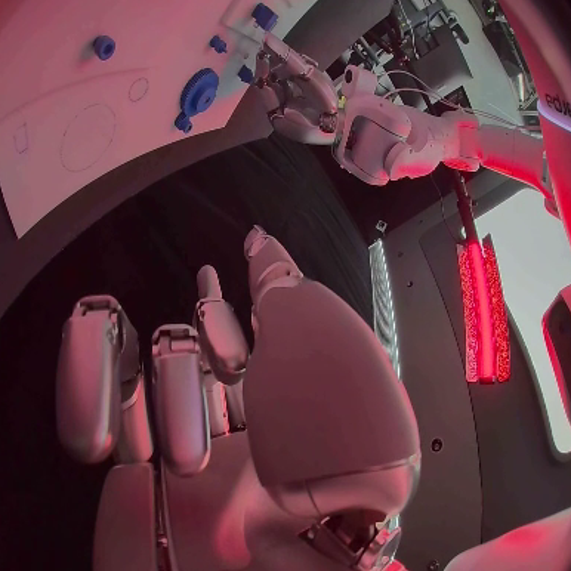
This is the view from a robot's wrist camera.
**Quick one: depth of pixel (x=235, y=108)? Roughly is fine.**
37 centimeters.

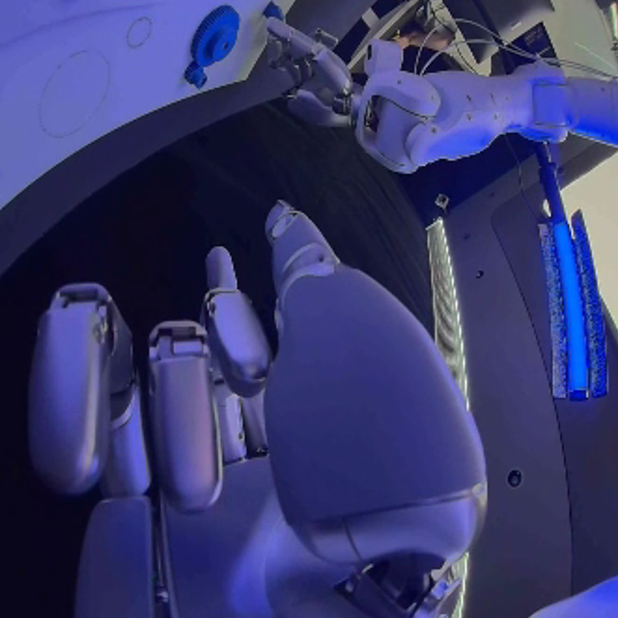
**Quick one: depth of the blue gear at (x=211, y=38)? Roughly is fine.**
18 centimeters.

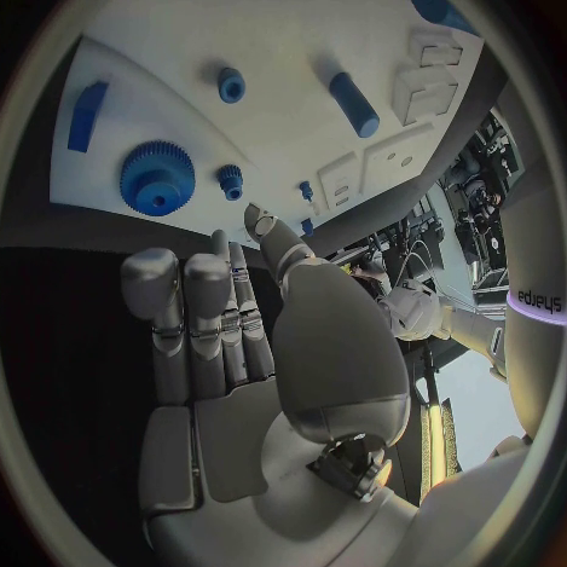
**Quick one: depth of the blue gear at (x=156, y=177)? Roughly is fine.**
8 centimeters.

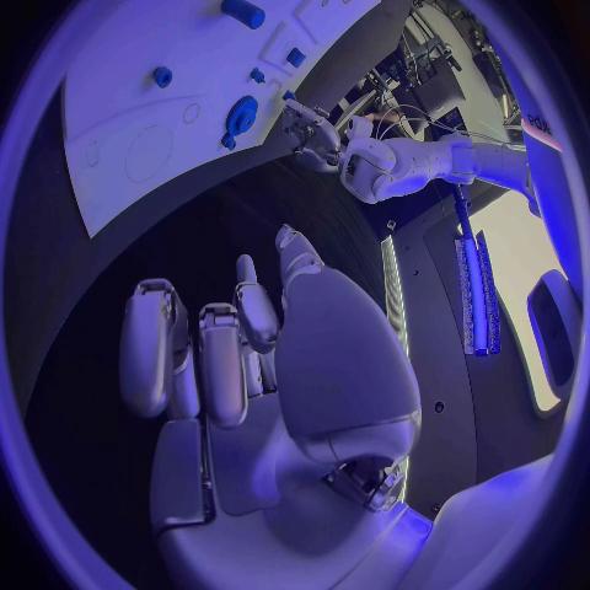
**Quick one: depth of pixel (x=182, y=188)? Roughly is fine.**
24 centimeters.

